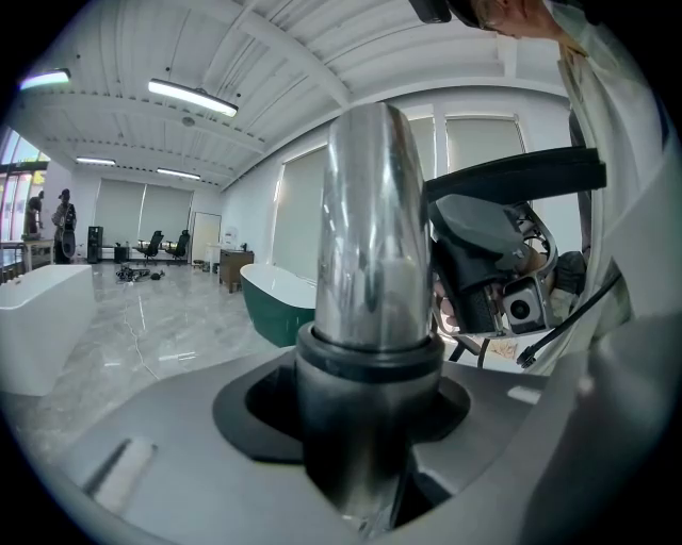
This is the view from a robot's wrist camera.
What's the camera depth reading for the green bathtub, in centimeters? Approx. 129 cm.
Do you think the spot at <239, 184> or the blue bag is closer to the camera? I can't answer that: there isn't a blue bag in the photo.
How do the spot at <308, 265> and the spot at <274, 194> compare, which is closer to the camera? The spot at <308, 265>.
